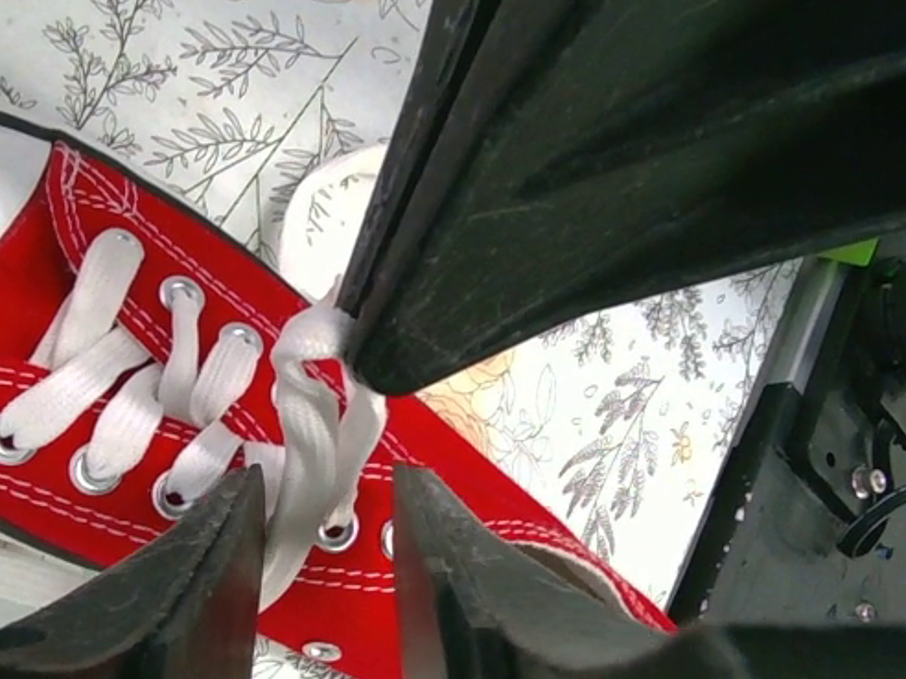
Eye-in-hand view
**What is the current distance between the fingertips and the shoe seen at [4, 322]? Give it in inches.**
2.8

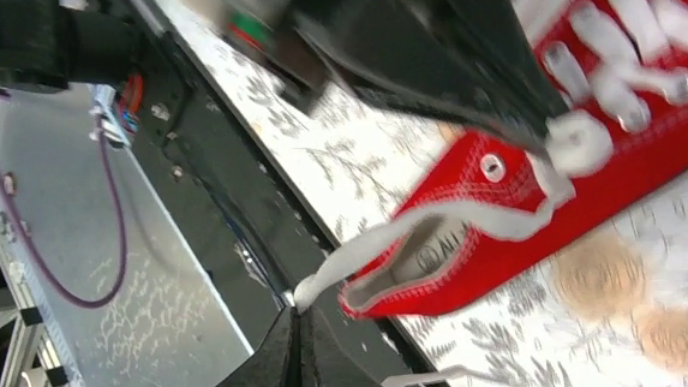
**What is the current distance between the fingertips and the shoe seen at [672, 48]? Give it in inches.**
6.4

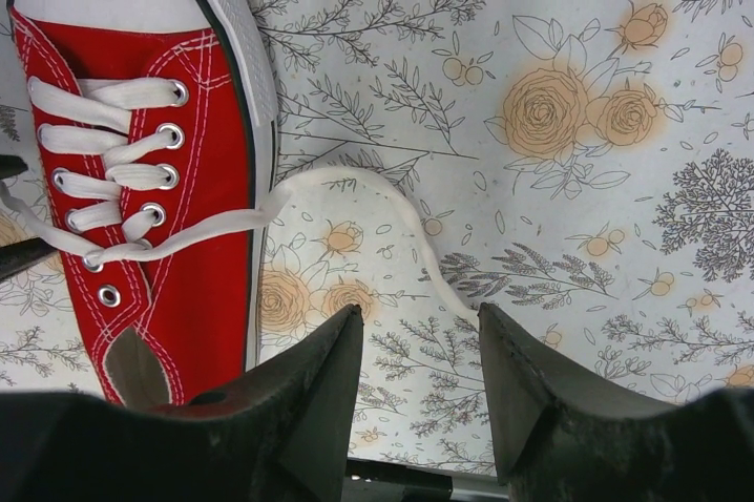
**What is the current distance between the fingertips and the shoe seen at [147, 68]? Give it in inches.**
5.2

